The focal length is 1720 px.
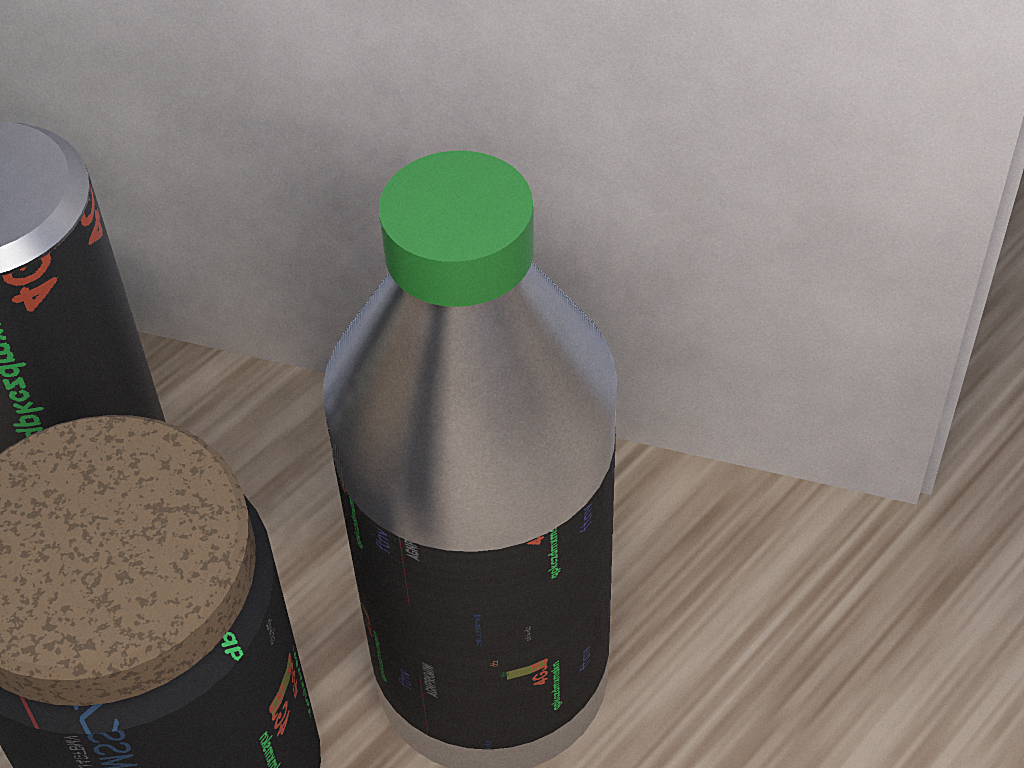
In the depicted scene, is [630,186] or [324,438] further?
[324,438]

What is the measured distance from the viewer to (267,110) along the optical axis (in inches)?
18.06

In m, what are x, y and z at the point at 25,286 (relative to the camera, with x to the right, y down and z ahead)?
(-0.115, -0.023, 0.406)

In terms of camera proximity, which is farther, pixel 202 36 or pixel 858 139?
pixel 202 36

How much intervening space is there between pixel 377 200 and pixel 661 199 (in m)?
0.082

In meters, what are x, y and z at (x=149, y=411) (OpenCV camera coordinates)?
(-0.100, 0.008, 0.475)

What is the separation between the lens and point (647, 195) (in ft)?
1.448

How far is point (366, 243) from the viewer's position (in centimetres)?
48.9

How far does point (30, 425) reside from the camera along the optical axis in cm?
44.2

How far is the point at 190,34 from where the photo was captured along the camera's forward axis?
445 millimetres

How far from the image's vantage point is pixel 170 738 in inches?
14.62

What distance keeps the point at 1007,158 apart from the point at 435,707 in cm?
19.2

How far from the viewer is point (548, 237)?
0.465m

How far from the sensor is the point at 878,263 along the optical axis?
0.436 m

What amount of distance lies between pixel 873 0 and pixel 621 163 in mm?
84

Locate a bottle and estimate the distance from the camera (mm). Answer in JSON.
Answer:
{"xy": [476, 474], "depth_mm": 356}

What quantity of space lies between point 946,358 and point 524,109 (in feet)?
0.427
